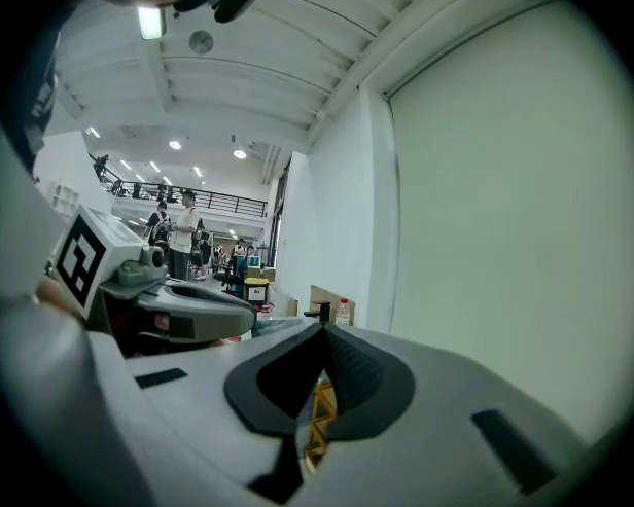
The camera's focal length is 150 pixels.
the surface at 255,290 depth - 2213 mm
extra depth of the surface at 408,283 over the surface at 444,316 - 182 mm
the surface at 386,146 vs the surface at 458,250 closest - the surface at 458,250
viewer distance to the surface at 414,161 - 691 mm
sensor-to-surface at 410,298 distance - 662 mm
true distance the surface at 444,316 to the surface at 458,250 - 277 mm
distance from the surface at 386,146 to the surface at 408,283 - 842 mm
